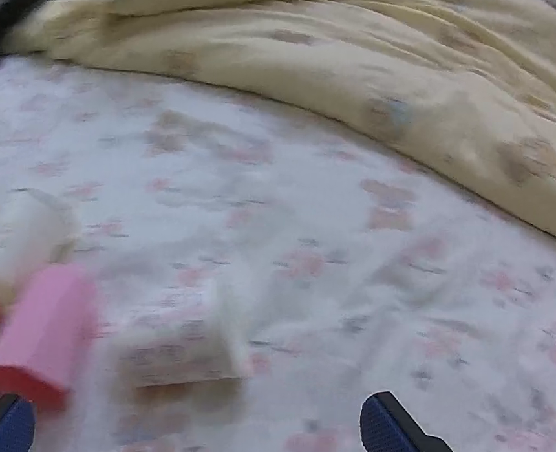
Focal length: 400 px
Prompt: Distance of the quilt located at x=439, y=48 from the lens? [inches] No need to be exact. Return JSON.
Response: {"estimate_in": 19}

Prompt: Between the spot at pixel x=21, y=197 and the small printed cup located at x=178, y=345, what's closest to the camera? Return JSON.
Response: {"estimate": "small printed cup located at x=178, y=345"}

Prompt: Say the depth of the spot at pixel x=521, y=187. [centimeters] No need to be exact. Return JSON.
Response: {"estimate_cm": 33}

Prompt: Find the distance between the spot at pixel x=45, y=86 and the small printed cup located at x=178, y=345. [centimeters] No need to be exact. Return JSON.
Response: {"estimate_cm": 56}

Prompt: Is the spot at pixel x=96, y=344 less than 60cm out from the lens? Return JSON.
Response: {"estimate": true}

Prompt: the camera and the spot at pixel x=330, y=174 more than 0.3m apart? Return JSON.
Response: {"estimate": true}

